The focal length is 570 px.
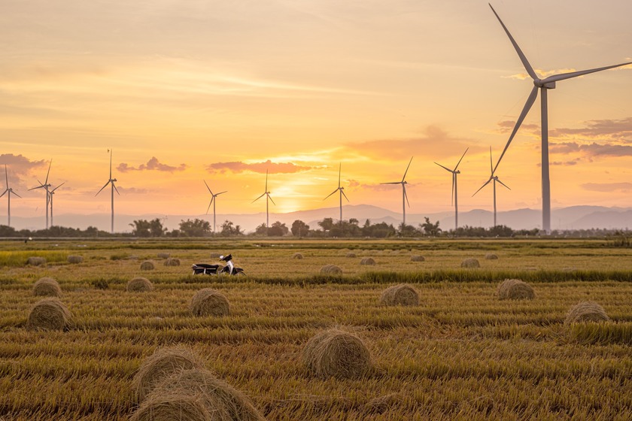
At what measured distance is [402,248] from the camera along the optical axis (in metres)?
68.1

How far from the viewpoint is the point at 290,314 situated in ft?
53.0

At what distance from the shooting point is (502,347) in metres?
12.3

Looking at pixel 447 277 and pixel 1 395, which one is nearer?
pixel 1 395

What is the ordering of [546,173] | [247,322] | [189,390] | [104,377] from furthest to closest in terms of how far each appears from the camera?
[546,173] > [247,322] > [104,377] > [189,390]

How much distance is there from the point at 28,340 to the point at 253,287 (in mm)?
11216

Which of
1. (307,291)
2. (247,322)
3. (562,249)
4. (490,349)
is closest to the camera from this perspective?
(490,349)

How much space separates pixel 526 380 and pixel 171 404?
6397mm

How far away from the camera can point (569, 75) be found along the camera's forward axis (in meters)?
58.6

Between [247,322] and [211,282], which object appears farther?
[211,282]

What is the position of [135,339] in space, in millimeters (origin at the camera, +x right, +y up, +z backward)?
(-4065, -2910, -12938)

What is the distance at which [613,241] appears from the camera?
72.2m

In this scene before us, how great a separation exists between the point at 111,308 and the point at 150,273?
12708 mm

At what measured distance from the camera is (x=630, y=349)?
40.5 feet

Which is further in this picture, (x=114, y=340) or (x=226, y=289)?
(x=226, y=289)

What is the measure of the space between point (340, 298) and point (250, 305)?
3.33 metres

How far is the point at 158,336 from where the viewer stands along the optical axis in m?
13.2

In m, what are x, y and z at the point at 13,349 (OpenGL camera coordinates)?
(-6.16, -2.83, -11.69)

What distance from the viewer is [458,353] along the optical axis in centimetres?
1159

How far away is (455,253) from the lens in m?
53.9

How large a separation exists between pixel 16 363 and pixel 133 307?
23.0ft

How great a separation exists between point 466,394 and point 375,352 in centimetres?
275

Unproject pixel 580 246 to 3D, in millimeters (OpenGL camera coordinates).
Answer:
(32160, -4346, -69750)
